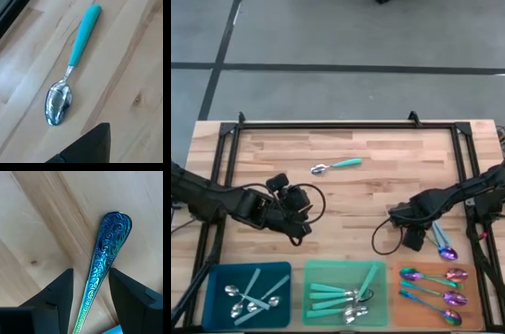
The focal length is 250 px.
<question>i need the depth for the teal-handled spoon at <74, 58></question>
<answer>about 353 mm</answer>
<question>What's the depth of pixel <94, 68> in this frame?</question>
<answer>about 341 mm</answer>
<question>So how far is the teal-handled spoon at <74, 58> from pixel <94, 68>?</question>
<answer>about 33 mm</answer>
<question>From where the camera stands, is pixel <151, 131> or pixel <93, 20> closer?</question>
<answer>pixel <151, 131></answer>
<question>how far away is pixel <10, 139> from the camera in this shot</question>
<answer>about 350 mm</answer>
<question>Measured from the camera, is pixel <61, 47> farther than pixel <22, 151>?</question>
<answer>yes</answer>
